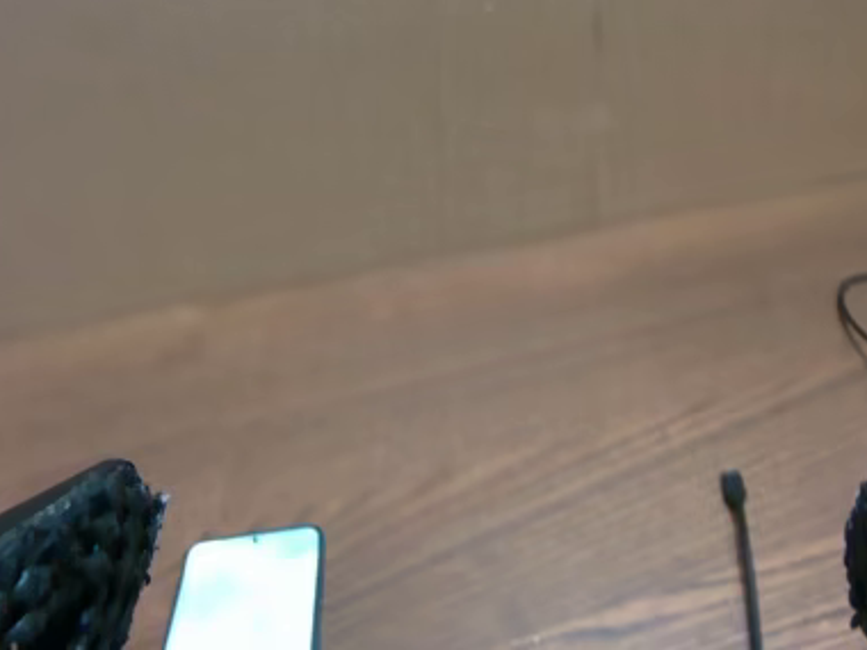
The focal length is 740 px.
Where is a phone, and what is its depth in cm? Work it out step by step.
Pixel: (247, 605)
Endpoints: (181, 587), (320, 587)
Size in the image = 320 - 181 = 139 px
Actual size ≈ 7.4 cm
Depth = focal length × actual size / size in the image = 740 × 7.4 / 139 = 39.4 cm
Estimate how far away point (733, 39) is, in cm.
69.1
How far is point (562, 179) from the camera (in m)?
0.703
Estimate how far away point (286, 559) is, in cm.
40.6
